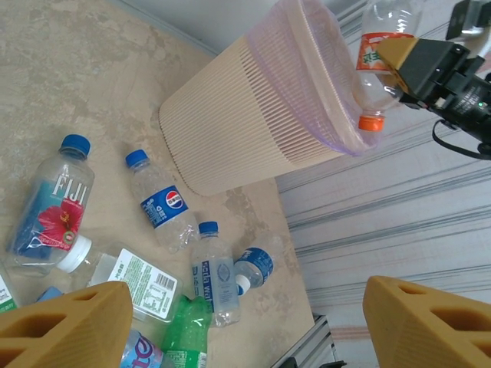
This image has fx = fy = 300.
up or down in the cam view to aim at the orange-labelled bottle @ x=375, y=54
Up.
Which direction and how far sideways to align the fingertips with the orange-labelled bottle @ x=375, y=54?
Right 15.3 cm.
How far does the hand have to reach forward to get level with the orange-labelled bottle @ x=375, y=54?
31.0 cm.
